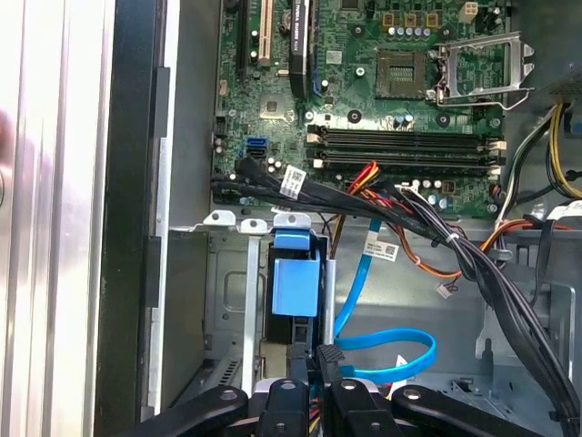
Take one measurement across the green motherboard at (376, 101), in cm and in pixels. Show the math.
Physical size: about 24.1 cm
Opposite edges: (217, 91), (501, 110)
Size in pixels = sqrt((501 - 217)^2 + (110 - 91)^2) = 285 px
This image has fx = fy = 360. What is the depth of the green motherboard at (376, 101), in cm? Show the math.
Distance from the camera = focal length * physical size / size in pixels = 360 * 24.1 / 285 = 30.4 cm
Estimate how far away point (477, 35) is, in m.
0.303
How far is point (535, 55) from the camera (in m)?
0.273
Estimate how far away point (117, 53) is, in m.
0.156
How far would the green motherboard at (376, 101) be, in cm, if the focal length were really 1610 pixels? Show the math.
Distance from the camera = focal length * physical size / size in pixels = 1610 * 24.1 / 285 = 136.1 cm
